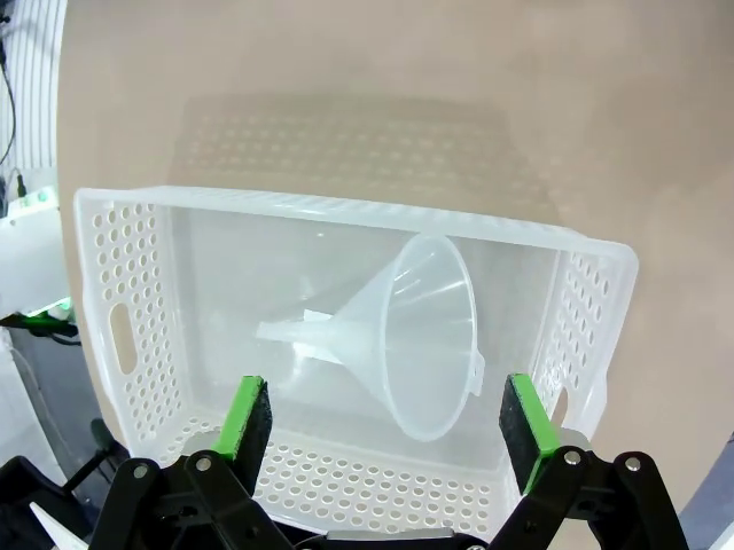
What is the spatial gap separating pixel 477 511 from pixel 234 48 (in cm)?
34.3

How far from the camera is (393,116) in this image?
21.6cm

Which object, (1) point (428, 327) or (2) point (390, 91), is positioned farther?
(1) point (428, 327)

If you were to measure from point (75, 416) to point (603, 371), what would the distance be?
2231mm

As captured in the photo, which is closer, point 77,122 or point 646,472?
point 646,472

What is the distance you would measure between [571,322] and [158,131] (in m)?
0.286

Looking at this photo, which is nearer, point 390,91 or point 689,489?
point 390,91

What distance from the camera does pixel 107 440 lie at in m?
1.603

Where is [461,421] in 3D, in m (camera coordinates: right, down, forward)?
(0.063, 0.095, 0.268)

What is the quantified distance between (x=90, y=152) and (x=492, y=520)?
0.409 metres

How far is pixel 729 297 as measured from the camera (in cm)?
19.5

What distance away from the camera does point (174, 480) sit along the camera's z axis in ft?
0.302

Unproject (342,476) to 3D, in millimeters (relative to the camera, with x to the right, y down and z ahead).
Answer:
(-19, 142, 281)

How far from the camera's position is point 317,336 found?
10.70 inches

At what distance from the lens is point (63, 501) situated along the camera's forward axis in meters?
1.221

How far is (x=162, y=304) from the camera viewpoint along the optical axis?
284 mm

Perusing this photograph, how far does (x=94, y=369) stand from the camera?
0.353 m
